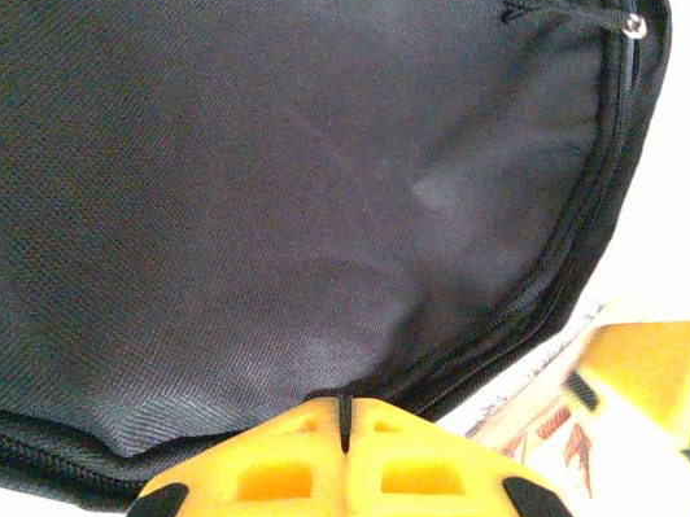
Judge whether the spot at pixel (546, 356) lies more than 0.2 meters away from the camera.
yes
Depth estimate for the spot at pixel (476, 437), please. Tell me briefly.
In this image, the depth of the spot at pixel (476, 437) is roughly 30.4 centimeters.
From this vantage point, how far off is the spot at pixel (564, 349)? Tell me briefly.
In camera coordinates, the spot at pixel (564, 349) has a depth of 33.6 centimeters.
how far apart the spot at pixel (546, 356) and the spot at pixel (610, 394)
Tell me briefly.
The spot at pixel (546, 356) and the spot at pixel (610, 394) are 20.9 centimeters apart.
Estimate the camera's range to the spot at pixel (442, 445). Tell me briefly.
The camera sees the spot at pixel (442, 445) at a depth of 7.4 centimeters.
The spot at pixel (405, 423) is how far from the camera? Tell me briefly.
The camera sees the spot at pixel (405, 423) at a depth of 8.1 centimeters.
